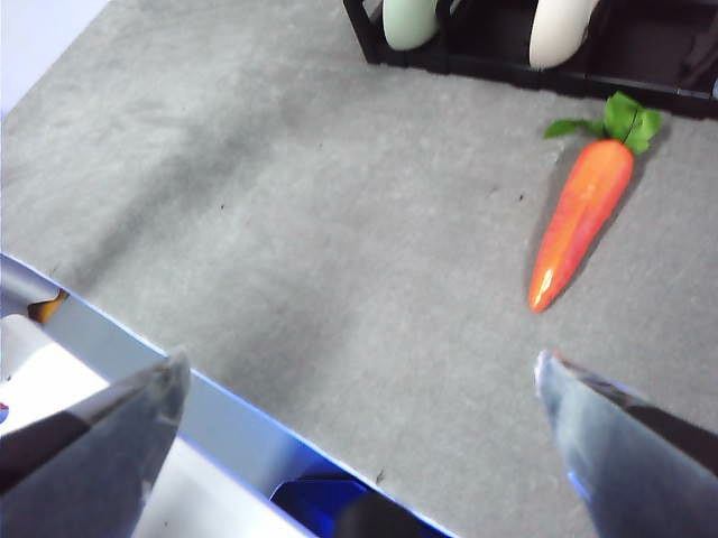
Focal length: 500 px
Along the approach vector, what's the offset from the TCP to the carrot located at (599, 176) (cm)? Leave out the unit.
=> 25.3
Report the horizontal and vertical correction that brings the gripper in line with the carrot located at (599, 176). (Unit: cm) Leave out the unit. Count right and up as positive.
=> [+16.9, +0.1]
